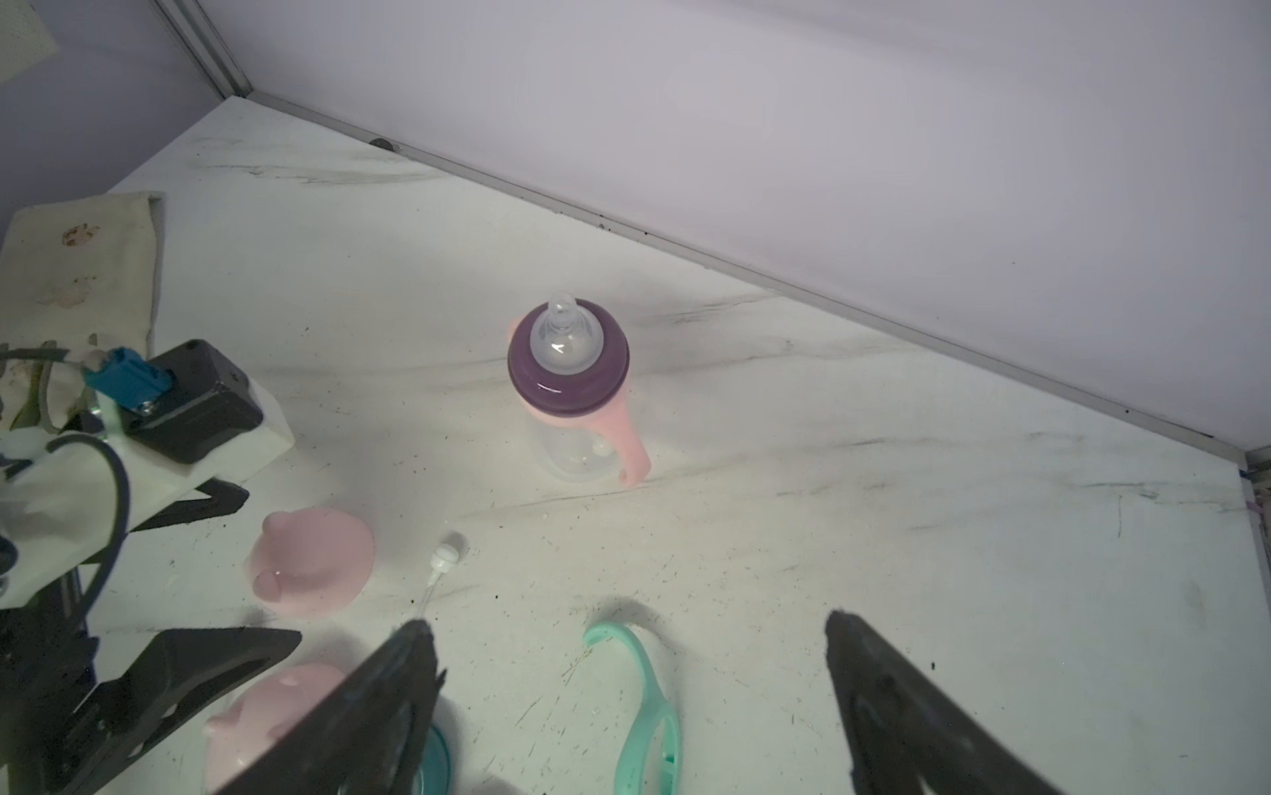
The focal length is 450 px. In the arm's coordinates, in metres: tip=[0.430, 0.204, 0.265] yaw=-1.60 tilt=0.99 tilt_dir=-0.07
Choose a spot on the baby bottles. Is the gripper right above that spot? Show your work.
Baby bottles: at (570, 385)
Spot straight below the gripper: (607, 658)
Gap right in the image ≈ -0.025 m
Gap up in the image ≈ 0.114 m
Image right, in the arm's axes = (cos(yaw), sin(yaw)) = (cos(-1.60), sin(-1.60)) = (-0.029, -1.000)
Image up, in the arm's axes = (-sin(yaw), cos(yaw)) = (1.000, -0.029)
Move = gap right × image right + gap up × image up = -0.025 × (-0.029, -1.000) + 0.114 × (1.000, -0.029) = (0.115, 0.022) m
New position = tip + move = (0.430, 0.204) + (0.115, 0.022) = (0.545, 0.226) m
Distance to move = √(0.115² + 0.022²) = 0.117 m
Lined up (within 0.02 m)? 0.117 ≥ 0.02, so no
